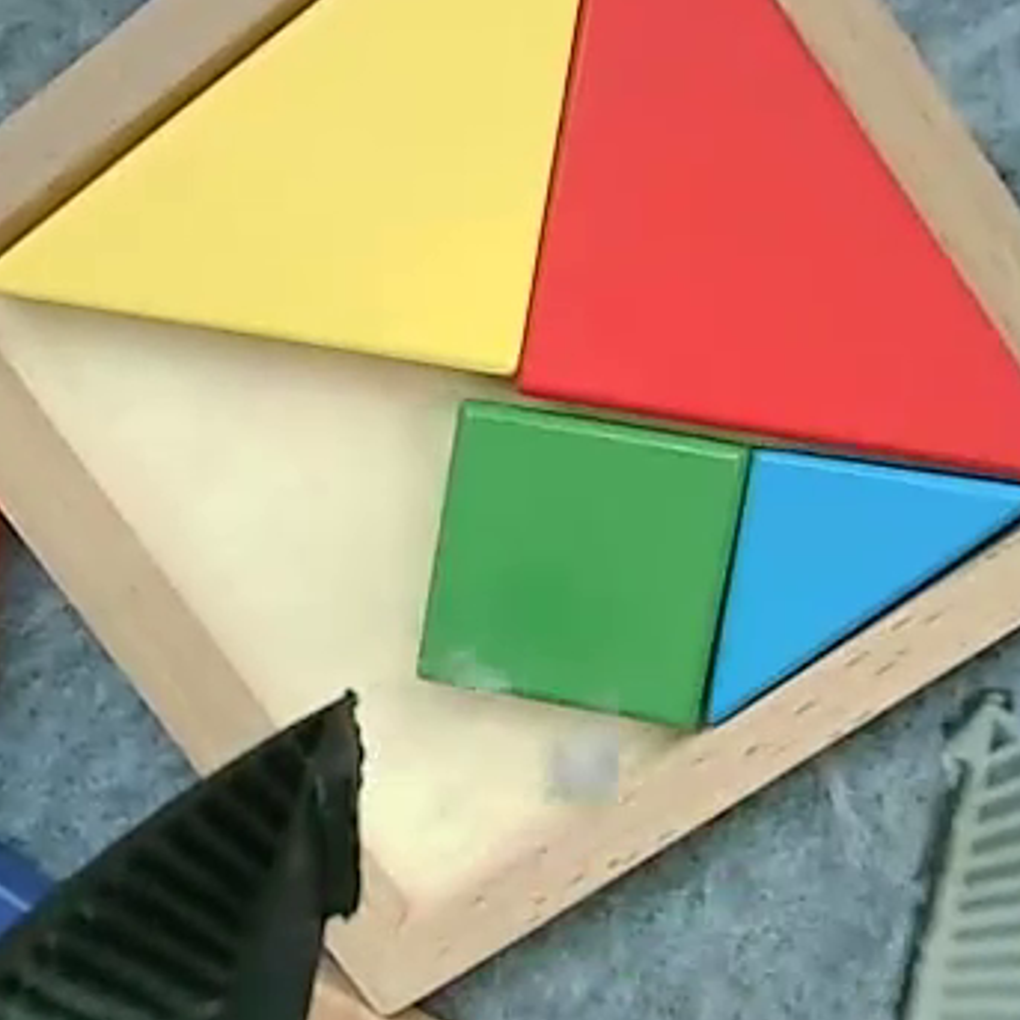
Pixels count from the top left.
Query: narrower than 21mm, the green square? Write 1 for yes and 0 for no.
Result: 0
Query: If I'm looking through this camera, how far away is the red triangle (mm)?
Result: approx. 155mm
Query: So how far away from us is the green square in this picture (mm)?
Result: approx. 163mm
